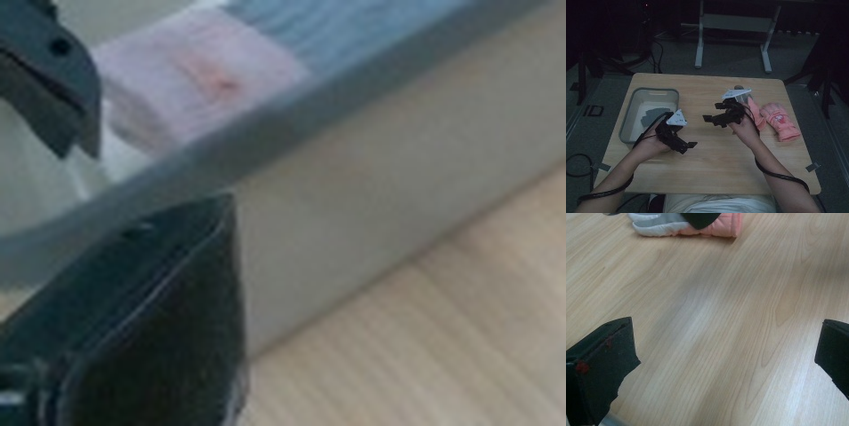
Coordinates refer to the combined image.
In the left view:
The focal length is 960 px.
Q1. what is distance of the surface at x=467, y=322 to the camera
In centimeters, please. Roughly is fine.
A1. 28 centimeters

Q2. From this vantage point, how far off is the surface at x=111, y=200, in centimeters? Roughly is fine.
A2. 23 centimeters

Q3. Tell me how far into the scene the surface at x=537, y=147 sits, measured from the camera. In centimeters, please. Roughly is fine.
A3. 28 centimeters

Q4. Of the surface at x=335, y=300 and the surface at x=50, y=37, which is a longer way from the camera?
A4. the surface at x=335, y=300

Q5. The surface at x=160, y=239 and the surface at x=436, y=59: which one is nearer to the camera?
A5. the surface at x=160, y=239

Q6. Now find how far the surface at x=537, y=147 is from the surface at x=50, y=37. In centimeters, please. Roughly is fine.
A6. 17 centimeters

